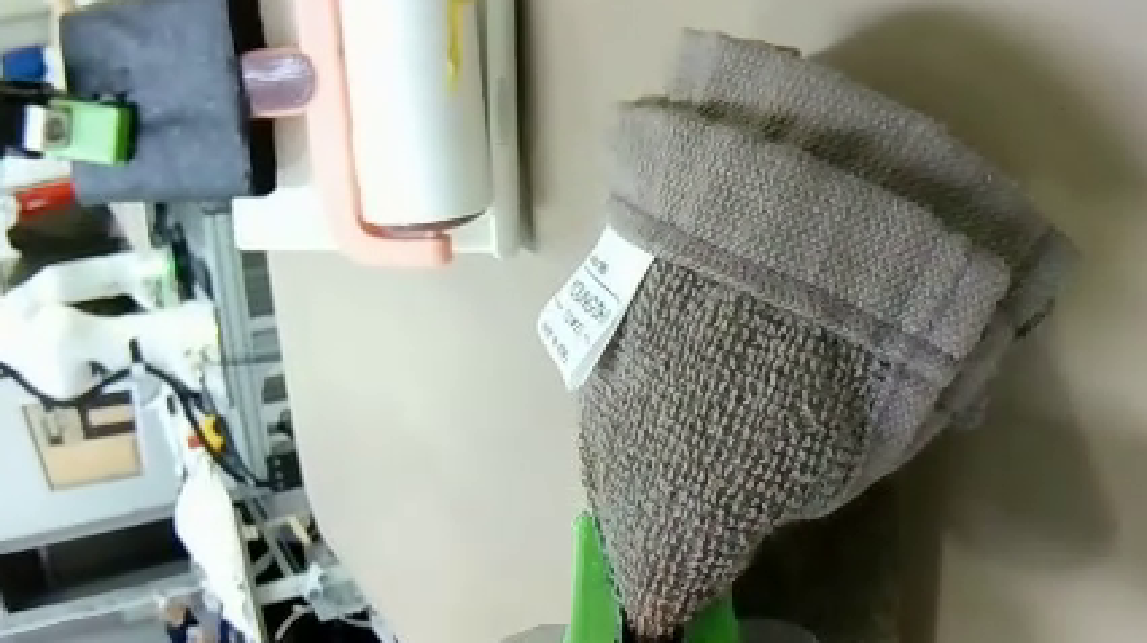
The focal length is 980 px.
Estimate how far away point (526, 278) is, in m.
0.363
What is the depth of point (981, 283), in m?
0.116
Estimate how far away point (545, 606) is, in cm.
40.9
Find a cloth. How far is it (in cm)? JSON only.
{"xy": [825, 313], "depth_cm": 11.9}
